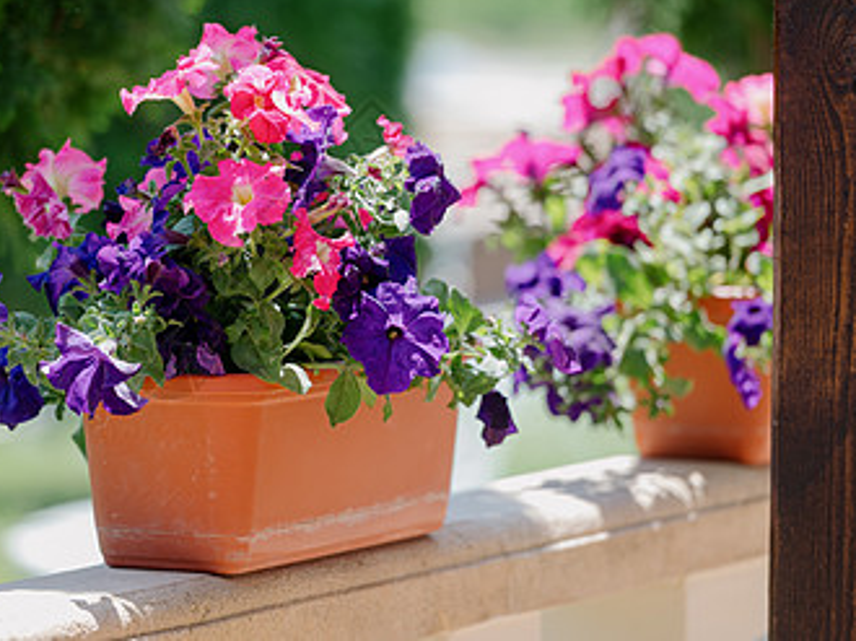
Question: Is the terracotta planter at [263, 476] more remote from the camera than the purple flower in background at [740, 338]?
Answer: No

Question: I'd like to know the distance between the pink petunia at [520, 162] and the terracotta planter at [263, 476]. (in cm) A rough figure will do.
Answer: 49 cm

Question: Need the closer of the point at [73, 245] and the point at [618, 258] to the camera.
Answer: The point at [73, 245]

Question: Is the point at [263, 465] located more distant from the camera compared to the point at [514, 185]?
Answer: No

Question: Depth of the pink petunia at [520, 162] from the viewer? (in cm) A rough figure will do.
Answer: 184 cm

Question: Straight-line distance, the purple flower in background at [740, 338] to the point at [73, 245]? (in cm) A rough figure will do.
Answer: 53 cm

